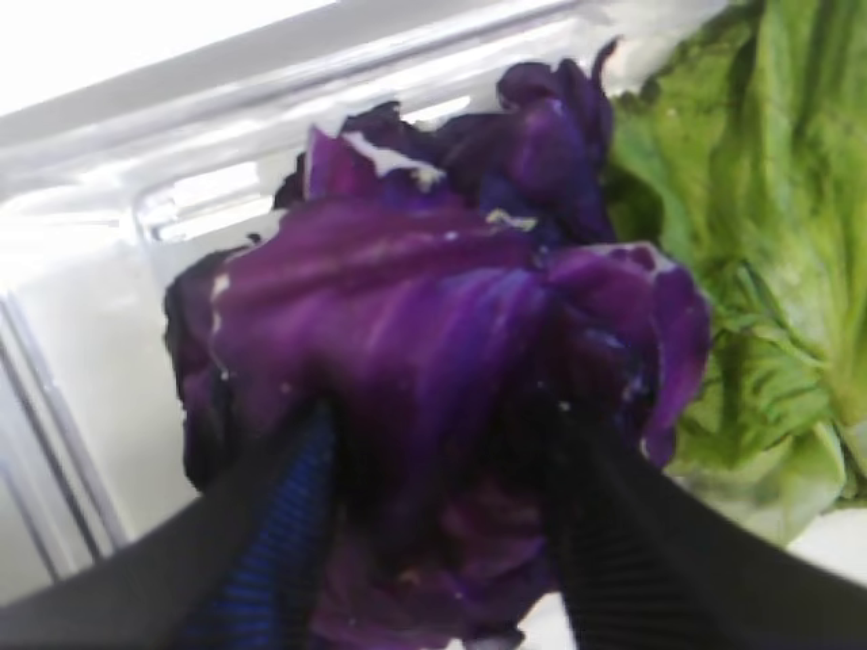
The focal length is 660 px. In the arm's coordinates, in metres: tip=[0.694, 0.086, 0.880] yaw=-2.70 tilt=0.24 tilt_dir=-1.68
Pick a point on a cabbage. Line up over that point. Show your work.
Cabbage: at (447, 352)
Where the gripper would land: (440, 447)
Error right in the image ≈ -0.001 m
Error up in the image ≈ 0.021 m
Image right, in the arm's axes = (cos(yaw), sin(yaw)) = (cos(-2.70), sin(-2.70)) = (-0.904, -0.427)
Image up, in the arm's axes = (-sin(yaw), cos(yaw)) = (0.427, -0.904)
Move = error right · image right + error up · image up = -0.001 · (-0.904, -0.427) + 0.021 · (0.427, -0.904) = (0.010, -0.019) m
Target = tip + move = (0.694, 0.086) + (0.010, -0.019) = (0.704, 0.067) m
Distance to move = √(0.010² + (-0.019)²) = 0.021 m
Lined up before the move (within 0.02 m)? 0.021 ≥ 0.02, so no
